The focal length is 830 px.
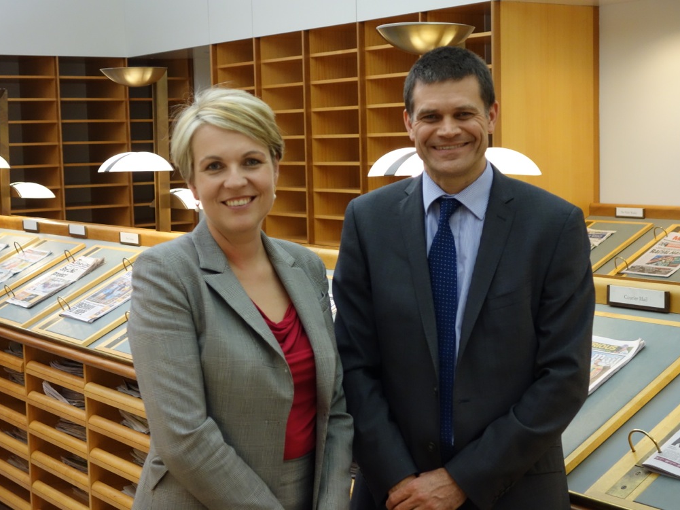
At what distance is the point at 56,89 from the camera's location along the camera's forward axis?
9872 mm

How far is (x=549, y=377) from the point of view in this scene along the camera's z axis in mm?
1548

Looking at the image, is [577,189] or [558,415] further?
[577,189]

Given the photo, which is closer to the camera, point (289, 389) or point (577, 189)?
point (289, 389)

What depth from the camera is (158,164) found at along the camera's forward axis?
405 cm

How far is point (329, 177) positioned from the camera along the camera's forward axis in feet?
27.5

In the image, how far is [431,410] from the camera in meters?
1.62

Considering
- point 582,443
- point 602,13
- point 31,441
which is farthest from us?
point 602,13

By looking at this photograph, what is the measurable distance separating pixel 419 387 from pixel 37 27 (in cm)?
933

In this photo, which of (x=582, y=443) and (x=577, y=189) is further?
(x=577, y=189)

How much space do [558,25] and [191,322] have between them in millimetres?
6028

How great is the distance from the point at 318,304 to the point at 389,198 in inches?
10.5

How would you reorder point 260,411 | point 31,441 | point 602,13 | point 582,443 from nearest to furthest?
point 260,411, point 582,443, point 31,441, point 602,13

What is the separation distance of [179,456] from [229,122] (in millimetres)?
613

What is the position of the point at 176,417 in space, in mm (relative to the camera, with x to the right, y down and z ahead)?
(-289, 289, 1469)

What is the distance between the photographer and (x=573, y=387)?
155 cm

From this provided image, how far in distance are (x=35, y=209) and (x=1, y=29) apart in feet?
6.89

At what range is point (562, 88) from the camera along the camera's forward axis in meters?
6.93

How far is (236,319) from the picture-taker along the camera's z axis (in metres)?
1.55

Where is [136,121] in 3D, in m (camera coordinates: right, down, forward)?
(-2.65, -1.74, 10.80)

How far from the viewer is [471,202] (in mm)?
1640

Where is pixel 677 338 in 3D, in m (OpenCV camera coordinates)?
(0.90, 0.22, 2.20)

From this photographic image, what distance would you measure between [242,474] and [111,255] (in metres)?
2.68
